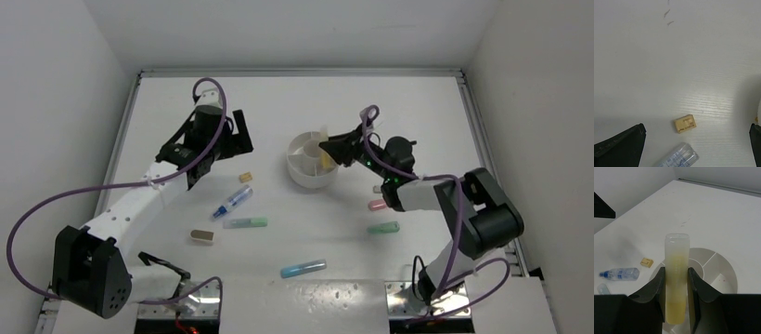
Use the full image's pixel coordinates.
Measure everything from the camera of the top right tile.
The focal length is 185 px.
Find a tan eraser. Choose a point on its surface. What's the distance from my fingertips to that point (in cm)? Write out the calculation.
Where the fingertips would meet: at (696, 129), depth ≈ 14.9 cm
Tan eraser: at (684, 123), depth ≈ 30.2 cm
Ahead = object depth - fingertip depth = 30.2 - 14.9 = 15.3 cm
Right of the fingertips ≈ -2.7 cm
Down from the fingertips ≈ 1.0 cm
Total distance = √(ahead² + right² + down²) = √(15.3² + (-2.7)² + 1.0²) = 15.6 cm
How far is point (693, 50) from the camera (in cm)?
31.9
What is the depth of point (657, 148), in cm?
30.1
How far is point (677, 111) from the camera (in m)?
0.310
